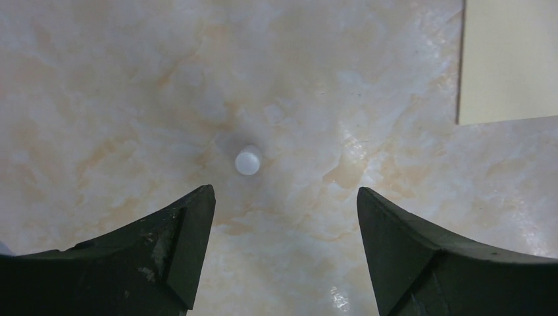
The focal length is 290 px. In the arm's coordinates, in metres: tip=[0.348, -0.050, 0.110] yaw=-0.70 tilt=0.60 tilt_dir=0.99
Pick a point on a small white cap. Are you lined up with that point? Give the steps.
Small white cap: at (247, 160)
Going straight down, the gripper lands at: (292, 151)
Error right in the picture ≈ -0.035 m
Error up in the picture ≈ -0.005 m
Picture right, in the arm's axes = (cos(yaw), sin(yaw)) = (cos(-0.70), sin(-0.70)) = (0.765, -0.644)
Picture up, in the arm's axes = (-sin(yaw), cos(yaw)) = (0.644, 0.765)
Move = error right × picture right + error up × picture up = -0.035 × (0.765, -0.644) + (-0.005) × (0.644, 0.765) = (-0.030, 0.019) m
Goal = tip + move = (0.348, -0.050) + (-0.030, 0.019) = (0.318, -0.031) m
Length of the move = √((-0.030)² + 0.019²) = 0.036 m
Lined up (within 0.02 m)? 0.036 ≥ 0.02, so no
